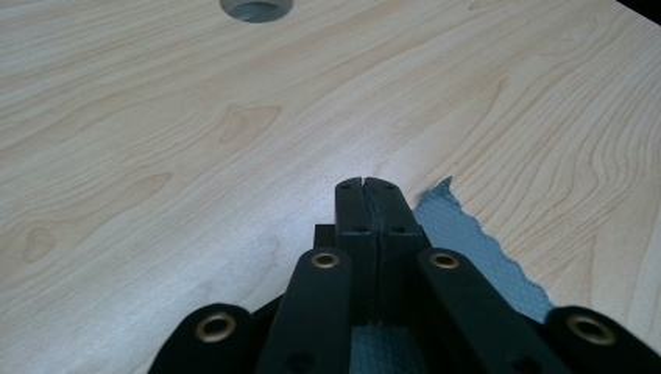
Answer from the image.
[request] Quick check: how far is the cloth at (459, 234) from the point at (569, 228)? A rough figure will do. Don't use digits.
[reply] Six centimetres
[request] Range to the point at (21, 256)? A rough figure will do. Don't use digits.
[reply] Fourteen centimetres
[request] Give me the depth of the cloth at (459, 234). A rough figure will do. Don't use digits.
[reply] Sixteen centimetres
